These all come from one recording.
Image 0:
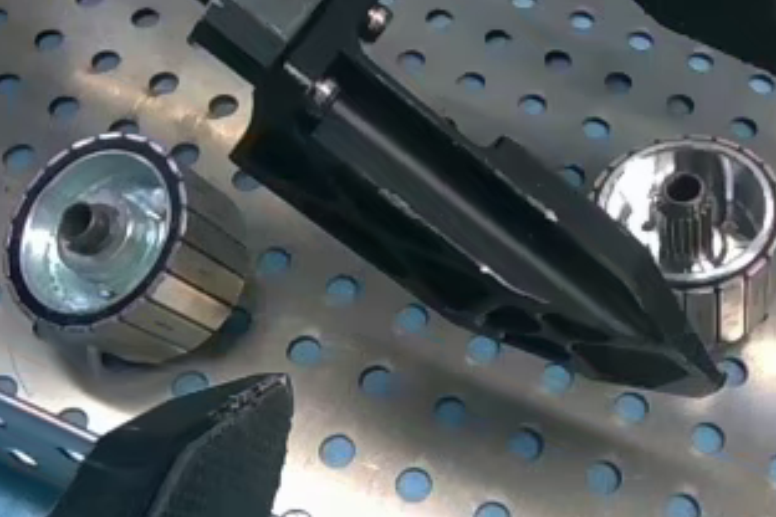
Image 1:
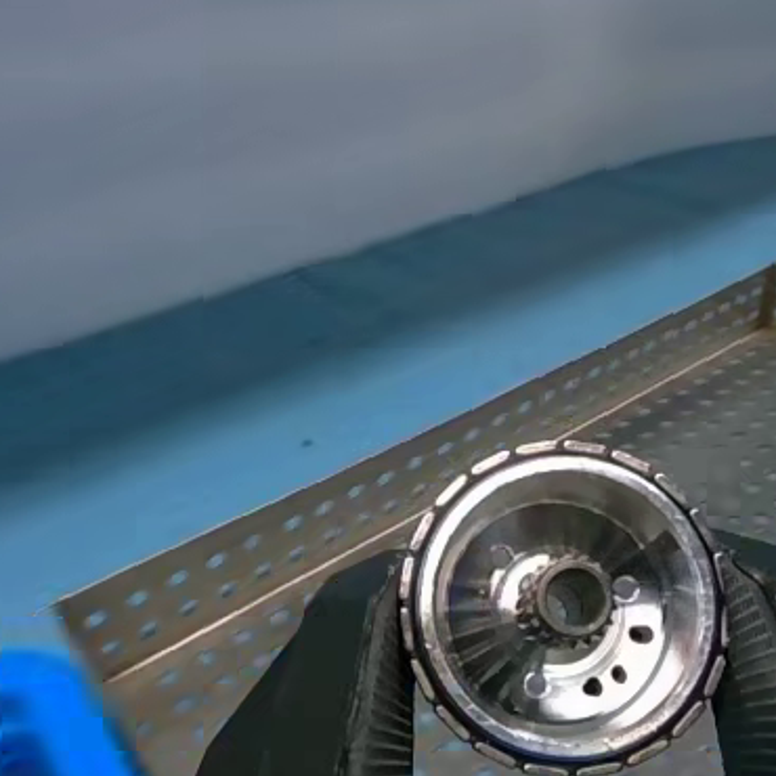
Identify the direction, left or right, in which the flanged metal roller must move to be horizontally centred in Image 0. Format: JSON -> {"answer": "right"}
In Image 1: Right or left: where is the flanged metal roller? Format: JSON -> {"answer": "right"}
